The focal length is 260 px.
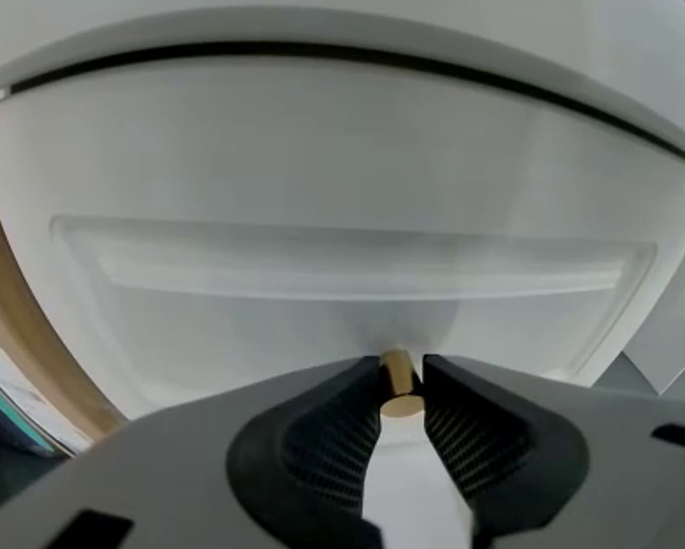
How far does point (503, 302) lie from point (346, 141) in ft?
0.30

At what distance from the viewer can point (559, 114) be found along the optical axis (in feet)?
0.18

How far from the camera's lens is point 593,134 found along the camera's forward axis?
5.7 centimetres

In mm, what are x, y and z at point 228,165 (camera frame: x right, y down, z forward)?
(-34, -30, 71)

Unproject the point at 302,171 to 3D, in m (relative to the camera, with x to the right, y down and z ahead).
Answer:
(-0.012, -0.029, 0.072)

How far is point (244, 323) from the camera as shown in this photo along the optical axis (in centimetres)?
11.2

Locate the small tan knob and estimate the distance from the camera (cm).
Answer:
[402,381], 10.7 cm

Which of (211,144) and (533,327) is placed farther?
(533,327)

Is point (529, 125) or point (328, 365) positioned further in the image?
point (328, 365)

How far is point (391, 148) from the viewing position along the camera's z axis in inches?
2.65

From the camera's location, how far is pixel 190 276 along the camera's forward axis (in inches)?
3.91

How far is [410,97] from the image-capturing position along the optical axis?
0.06 metres

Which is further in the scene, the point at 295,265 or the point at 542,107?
the point at 295,265

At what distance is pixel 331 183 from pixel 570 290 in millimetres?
116

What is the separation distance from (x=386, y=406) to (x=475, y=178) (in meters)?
0.10

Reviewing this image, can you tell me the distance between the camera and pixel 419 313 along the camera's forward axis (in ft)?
0.34

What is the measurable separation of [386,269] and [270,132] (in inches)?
2.30

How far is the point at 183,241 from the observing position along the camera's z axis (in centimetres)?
9.0
